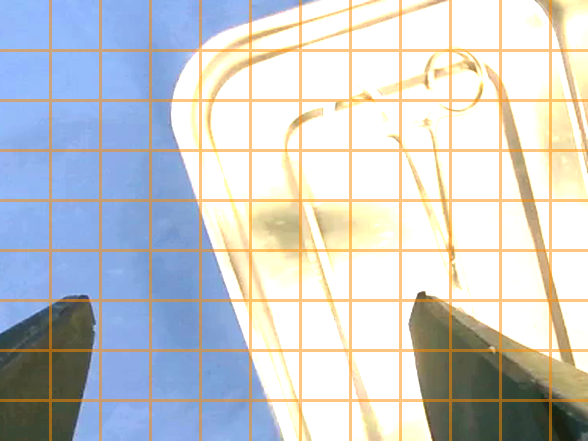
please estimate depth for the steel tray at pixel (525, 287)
Approx. 26.4 cm
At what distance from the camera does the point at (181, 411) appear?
Approx. 26.3 cm
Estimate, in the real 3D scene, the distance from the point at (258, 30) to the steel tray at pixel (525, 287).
Approx. 15.3 cm
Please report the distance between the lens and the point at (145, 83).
Approx. 24.4 cm
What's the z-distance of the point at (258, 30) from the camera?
Approx. 20.8 cm
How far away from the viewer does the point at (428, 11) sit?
Approx. 24.6 cm
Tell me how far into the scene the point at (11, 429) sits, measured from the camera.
Approx. 9.8 cm
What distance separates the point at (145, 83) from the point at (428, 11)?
Approx. 11.5 cm
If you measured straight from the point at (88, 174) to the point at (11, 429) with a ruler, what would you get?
Approx. 16.2 cm
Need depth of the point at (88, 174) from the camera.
Approx. 24.7 cm
